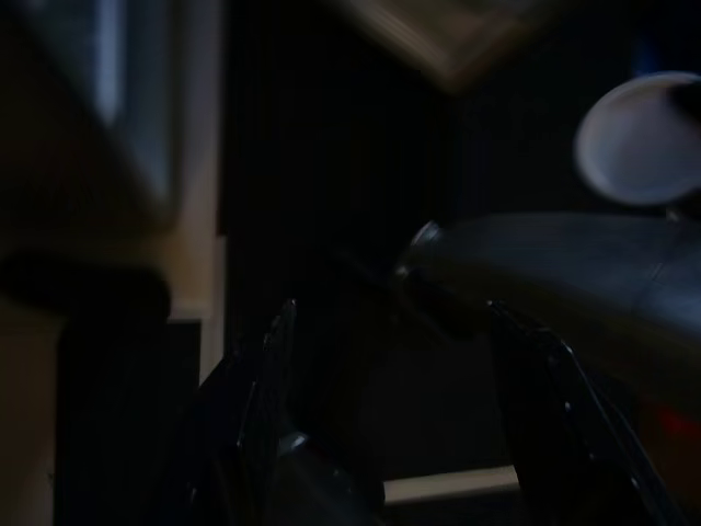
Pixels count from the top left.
Tell me how far into the scene the point at [669, 326] sits, measured from the camera.
Options: 260 millimetres | 129 millimetres | 91 millimetres | 183 millimetres

183 millimetres

what depth is the point at [577, 299] at
Options: 597 millimetres | 360 millimetres | 217 millimetres | 988 millimetres

217 millimetres

Looking at this photo, is the point at [211, 159] or the point at [284, 358] farther from where the picture was taken?
Options: the point at [284, 358] | the point at [211, 159]

the point at [211, 159]

what depth is the point at [161, 276] at
Options: 451 millimetres | 635 millimetres

635 millimetres

Tell me the distance between the point at [211, 159] and the point at [271, 398].
Options: 387 millimetres | 628 millimetres

628 millimetres

how far away is the point at [271, 398] from the camera in this shot
Options: 85 millimetres | 8 millimetres | 18 millimetres | 39 millimetres

85 millimetres

What depth would a depth sensor at the camera report for the point at [641, 306]?
Options: 888 millimetres | 415 millimetres | 194 millimetres | 1902 millimetres

194 millimetres

Report the point-to-point distance between the point at [641, 306] and the point at [161, 276].
Options: 597 millimetres | 2370 millimetres | 1189 millimetres

597 millimetres

